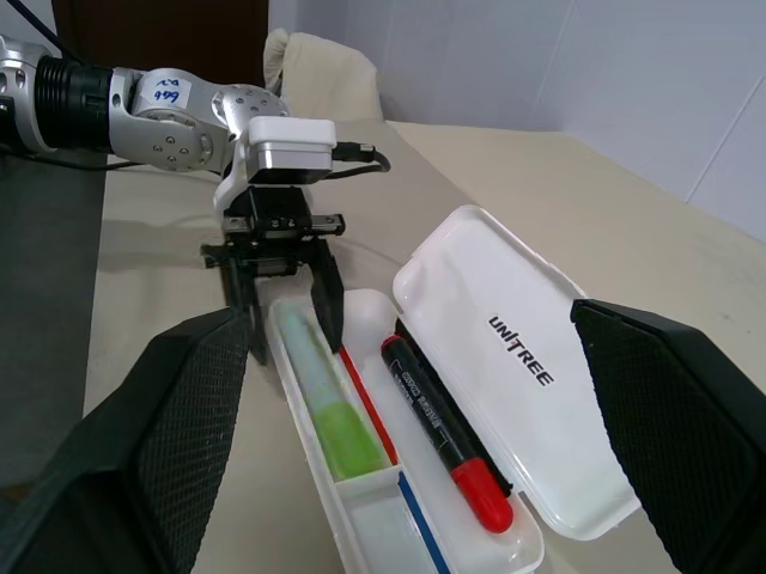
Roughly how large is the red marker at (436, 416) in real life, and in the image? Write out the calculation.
Real size ≈ 12.9 cm
Edge pixels: (389, 337), (505, 530)
Size in the image = √((505 - 389)² + (530 - 337)²) = 225 px
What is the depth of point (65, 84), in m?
0.285
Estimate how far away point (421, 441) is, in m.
0.270
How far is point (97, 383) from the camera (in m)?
0.263
